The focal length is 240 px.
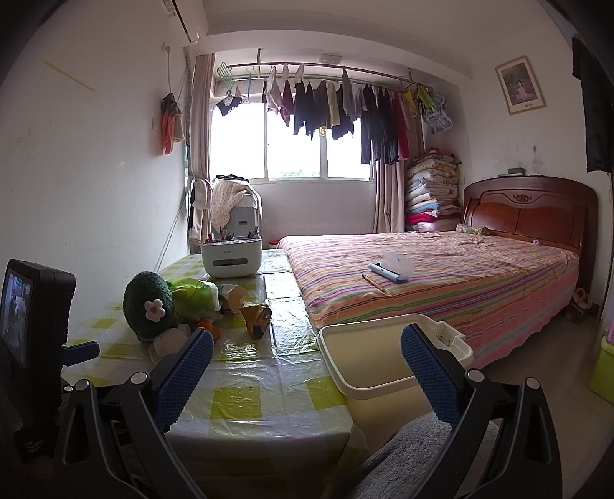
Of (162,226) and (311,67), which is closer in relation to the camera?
(162,226)

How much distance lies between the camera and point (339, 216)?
310.2 centimetres

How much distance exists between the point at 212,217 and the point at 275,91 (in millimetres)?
1509

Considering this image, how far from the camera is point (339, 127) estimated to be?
230.4cm

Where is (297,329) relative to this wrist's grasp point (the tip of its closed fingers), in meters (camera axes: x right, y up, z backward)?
(-0.017, -0.083, -0.275)

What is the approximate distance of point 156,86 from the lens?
3.010ft

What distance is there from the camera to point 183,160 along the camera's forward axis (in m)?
1.61

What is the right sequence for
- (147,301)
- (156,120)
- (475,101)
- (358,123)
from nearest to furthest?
1. (147,301)
2. (156,120)
3. (475,101)
4. (358,123)

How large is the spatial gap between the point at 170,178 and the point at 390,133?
2398mm

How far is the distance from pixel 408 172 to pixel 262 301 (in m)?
3.06

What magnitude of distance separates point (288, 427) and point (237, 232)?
7.578 feet

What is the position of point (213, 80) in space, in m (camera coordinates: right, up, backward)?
(-1.165, 2.255, -2.126)

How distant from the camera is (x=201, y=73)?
1493mm

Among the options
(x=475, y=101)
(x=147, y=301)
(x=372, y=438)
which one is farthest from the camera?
(x=475, y=101)

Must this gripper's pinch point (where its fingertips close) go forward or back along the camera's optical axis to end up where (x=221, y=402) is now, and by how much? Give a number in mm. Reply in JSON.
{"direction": "forward", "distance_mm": 92}

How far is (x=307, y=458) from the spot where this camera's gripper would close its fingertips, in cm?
15.6

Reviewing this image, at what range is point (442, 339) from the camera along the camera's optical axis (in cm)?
34.9

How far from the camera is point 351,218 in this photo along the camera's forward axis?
10.280ft

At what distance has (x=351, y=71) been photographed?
2.16 m

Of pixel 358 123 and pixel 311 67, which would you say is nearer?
pixel 311 67

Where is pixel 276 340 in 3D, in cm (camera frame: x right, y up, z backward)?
(-5.1, -12.9, -37.0)

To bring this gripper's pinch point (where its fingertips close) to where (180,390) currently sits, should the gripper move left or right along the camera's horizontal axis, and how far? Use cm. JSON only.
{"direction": "left", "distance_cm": 5.0}

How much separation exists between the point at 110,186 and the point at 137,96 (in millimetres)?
542

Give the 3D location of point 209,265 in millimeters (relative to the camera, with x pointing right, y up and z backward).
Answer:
(-312, -14, -710)

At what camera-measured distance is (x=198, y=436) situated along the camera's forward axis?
166mm

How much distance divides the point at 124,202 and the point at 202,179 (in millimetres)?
1032
